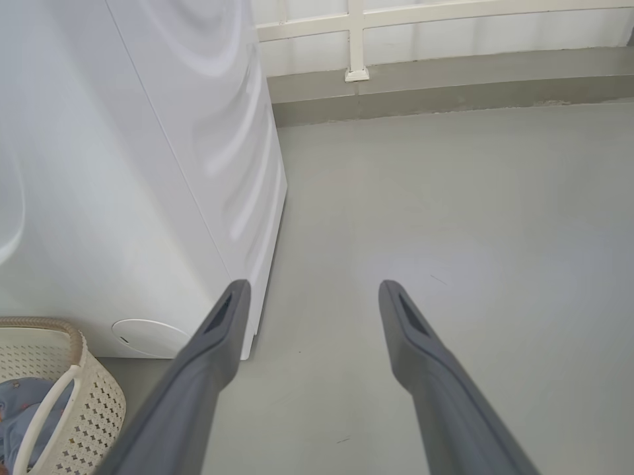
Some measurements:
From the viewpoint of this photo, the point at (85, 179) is 22.5 centimeters away.
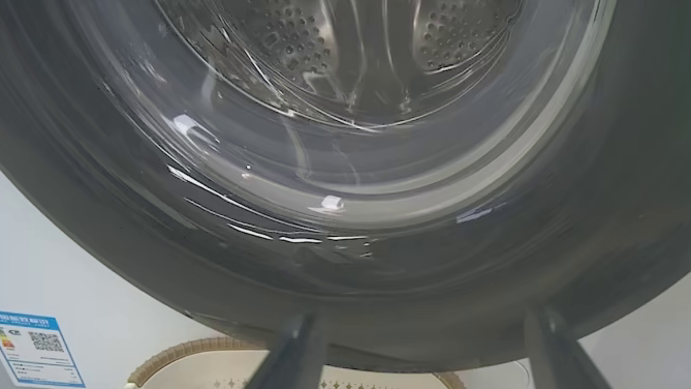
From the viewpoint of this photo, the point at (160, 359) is 45.2 centimeters away.
